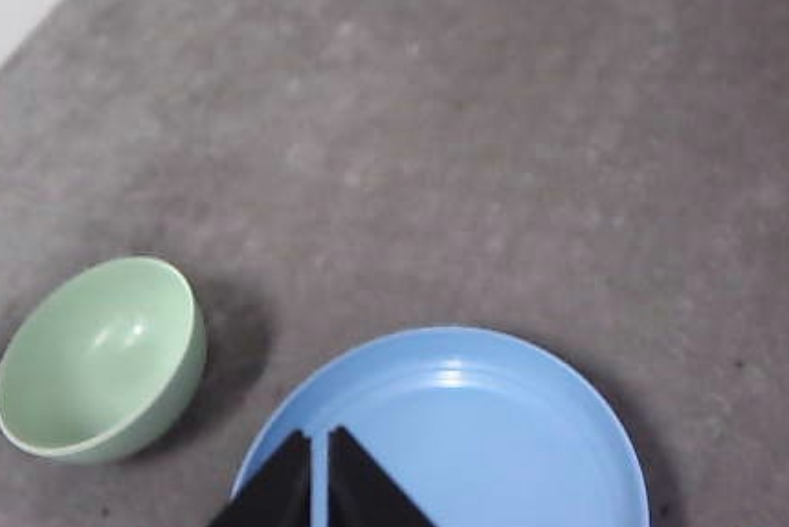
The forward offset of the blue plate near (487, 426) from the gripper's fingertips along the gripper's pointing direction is 26 cm.
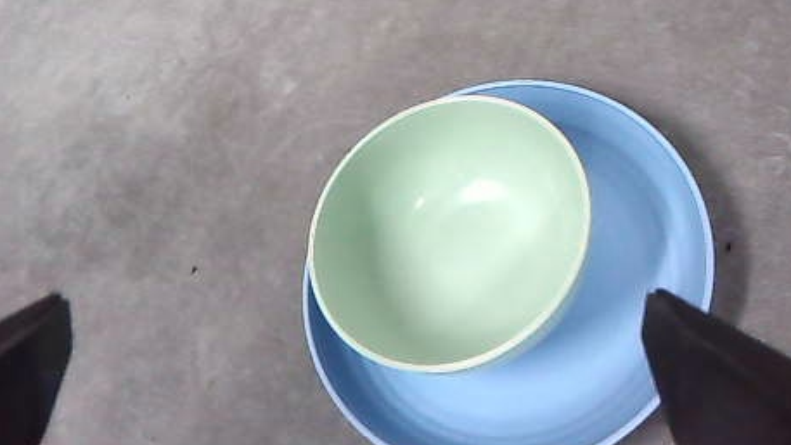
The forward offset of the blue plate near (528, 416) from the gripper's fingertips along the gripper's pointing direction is 18 cm.
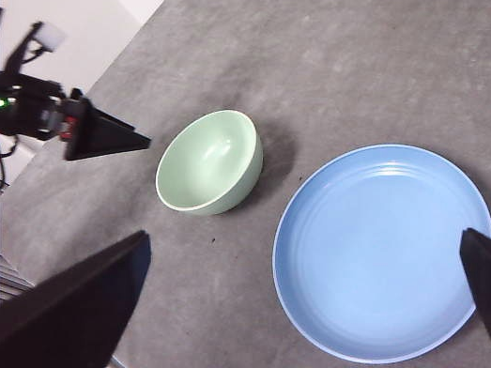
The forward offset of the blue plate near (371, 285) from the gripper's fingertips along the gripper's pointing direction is 20 cm.
